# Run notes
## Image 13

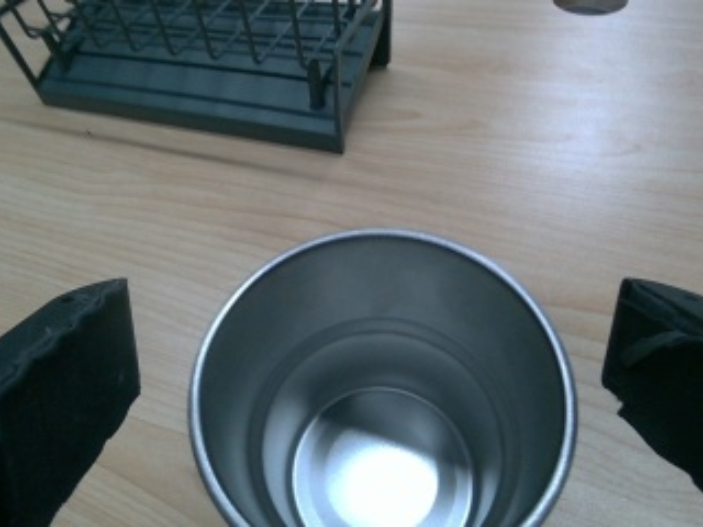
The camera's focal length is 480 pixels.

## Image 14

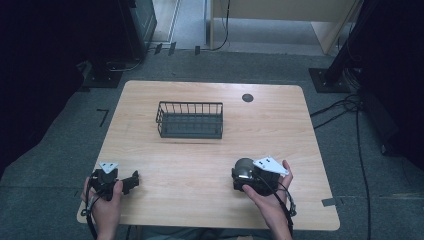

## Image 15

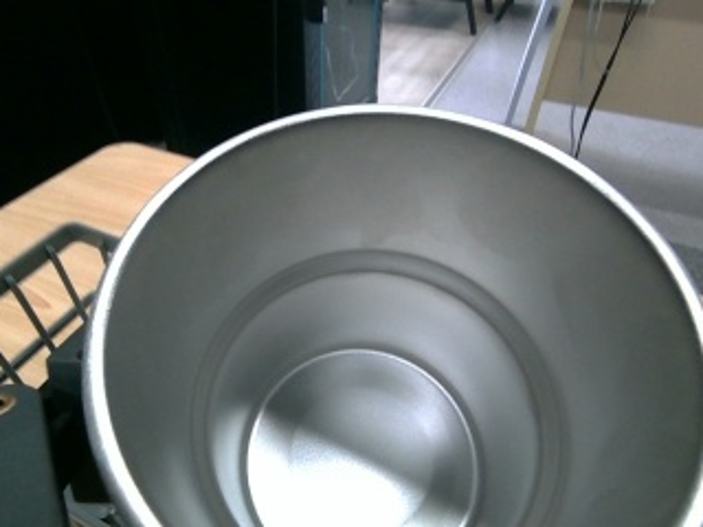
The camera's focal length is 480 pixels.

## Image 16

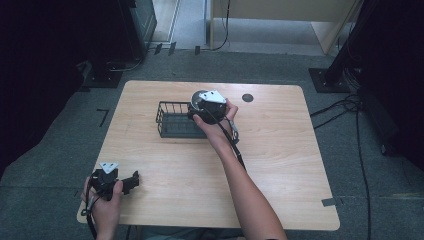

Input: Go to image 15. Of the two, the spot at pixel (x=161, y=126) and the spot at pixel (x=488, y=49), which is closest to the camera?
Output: the spot at pixel (x=161, y=126)
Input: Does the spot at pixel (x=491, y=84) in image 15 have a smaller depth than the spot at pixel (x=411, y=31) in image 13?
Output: nope
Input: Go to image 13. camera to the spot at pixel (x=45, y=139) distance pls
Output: 303 mm
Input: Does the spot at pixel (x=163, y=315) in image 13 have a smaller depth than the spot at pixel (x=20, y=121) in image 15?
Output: yep
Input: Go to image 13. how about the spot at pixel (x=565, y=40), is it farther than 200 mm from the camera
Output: yep
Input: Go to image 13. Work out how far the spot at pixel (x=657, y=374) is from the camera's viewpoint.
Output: 76 mm
